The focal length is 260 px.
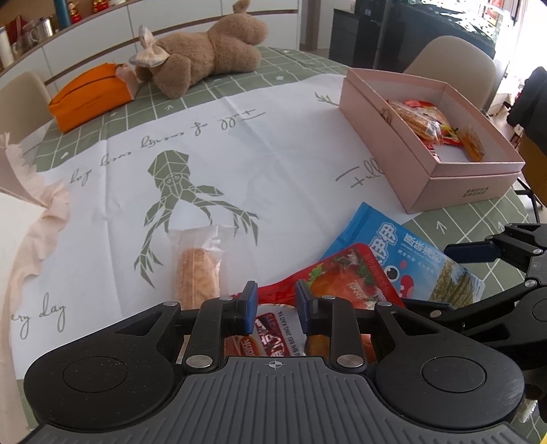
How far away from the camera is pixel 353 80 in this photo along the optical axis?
276mm

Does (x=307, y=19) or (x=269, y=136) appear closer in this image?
(x=269, y=136)

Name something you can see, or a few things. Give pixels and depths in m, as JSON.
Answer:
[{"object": "red snack packet", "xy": [345, 283], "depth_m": 0.159}, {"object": "desk", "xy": [212, 113], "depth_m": 0.325}]

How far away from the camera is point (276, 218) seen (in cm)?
22.4

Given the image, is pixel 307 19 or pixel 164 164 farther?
pixel 307 19

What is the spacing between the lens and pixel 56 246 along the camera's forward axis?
0.201 metres

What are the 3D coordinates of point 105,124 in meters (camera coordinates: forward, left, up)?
(0.325, 0.272, 0.164)

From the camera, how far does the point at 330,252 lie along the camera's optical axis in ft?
0.646

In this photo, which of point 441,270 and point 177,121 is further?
point 177,121

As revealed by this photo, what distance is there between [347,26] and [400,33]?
21.53 inches

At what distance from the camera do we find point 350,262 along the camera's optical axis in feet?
0.547

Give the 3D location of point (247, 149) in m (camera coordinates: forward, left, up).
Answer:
(0.277, 0.029, 0.086)

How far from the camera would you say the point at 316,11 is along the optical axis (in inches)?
84.36

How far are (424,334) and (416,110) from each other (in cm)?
35.2

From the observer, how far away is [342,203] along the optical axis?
0.235m

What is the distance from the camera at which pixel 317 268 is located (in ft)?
0.555

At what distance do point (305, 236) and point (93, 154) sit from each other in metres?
0.306

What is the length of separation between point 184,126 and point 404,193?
0.915 ft
